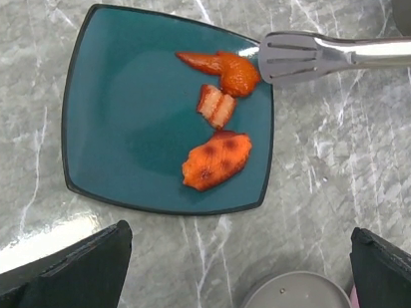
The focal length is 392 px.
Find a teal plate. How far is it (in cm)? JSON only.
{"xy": [132, 121], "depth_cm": 34.3}
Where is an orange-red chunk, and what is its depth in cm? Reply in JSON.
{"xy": [234, 73], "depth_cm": 37.3}
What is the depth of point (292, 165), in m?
0.408
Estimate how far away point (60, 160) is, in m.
0.330
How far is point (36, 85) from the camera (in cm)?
33.4
